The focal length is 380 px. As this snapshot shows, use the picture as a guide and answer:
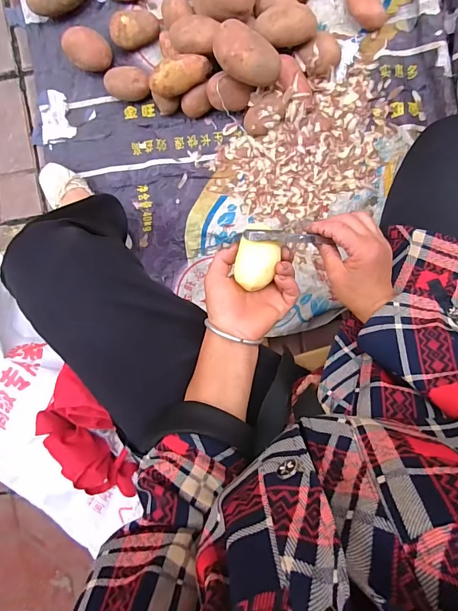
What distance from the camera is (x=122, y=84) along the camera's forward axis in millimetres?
741

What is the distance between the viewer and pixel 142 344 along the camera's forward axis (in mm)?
417

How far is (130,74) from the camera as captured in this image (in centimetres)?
74.0

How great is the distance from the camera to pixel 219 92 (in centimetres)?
69.9

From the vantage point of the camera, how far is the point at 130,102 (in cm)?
79.0

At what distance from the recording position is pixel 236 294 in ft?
1.424

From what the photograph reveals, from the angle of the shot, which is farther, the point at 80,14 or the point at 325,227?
the point at 80,14

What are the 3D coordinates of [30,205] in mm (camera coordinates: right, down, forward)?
(-426, -218, 847)

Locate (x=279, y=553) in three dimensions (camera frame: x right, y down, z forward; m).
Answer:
(0.027, 0.130, 0.206)

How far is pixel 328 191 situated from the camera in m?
0.750

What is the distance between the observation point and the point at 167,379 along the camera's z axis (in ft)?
1.388

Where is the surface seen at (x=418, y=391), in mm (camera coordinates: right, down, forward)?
(185, 83, 366)

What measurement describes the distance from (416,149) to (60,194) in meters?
0.660

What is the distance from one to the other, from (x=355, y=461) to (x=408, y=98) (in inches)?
28.16

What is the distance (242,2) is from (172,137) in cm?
26.7

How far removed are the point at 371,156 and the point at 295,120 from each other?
0.545 feet

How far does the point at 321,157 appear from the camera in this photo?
74.1 centimetres

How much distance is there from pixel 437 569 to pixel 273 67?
727 mm

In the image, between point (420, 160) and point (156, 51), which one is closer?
point (420, 160)

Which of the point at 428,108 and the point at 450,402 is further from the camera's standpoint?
the point at 428,108

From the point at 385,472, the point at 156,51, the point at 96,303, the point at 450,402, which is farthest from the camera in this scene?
the point at 156,51

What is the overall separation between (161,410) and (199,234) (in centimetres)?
44.5

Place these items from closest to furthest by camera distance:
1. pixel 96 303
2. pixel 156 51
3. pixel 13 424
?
pixel 96 303
pixel 156 51
pixel 13 424
